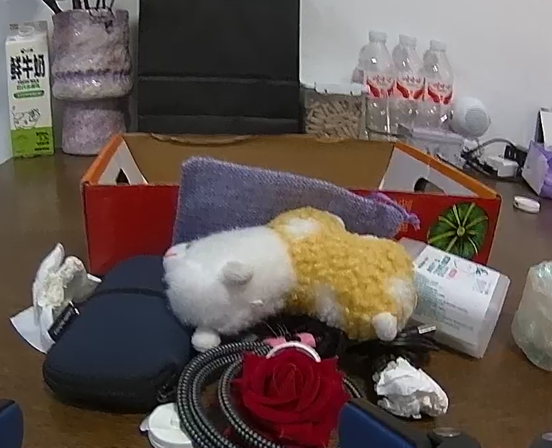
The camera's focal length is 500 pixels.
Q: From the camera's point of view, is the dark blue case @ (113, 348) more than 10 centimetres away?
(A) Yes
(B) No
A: A
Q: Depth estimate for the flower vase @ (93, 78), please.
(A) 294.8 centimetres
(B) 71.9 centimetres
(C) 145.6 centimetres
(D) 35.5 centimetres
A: B
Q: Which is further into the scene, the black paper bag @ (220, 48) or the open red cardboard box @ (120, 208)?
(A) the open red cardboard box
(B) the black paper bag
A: B
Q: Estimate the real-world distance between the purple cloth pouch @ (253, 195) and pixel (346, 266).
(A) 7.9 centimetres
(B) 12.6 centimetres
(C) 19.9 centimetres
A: A
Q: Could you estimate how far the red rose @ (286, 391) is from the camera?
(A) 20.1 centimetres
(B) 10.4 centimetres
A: A
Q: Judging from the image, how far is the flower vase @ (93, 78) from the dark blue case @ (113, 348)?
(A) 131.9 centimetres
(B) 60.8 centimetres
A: B
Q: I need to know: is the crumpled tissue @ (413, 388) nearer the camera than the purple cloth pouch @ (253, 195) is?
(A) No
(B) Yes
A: B
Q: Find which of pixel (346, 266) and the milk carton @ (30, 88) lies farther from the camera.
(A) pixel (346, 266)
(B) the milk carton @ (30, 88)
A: B
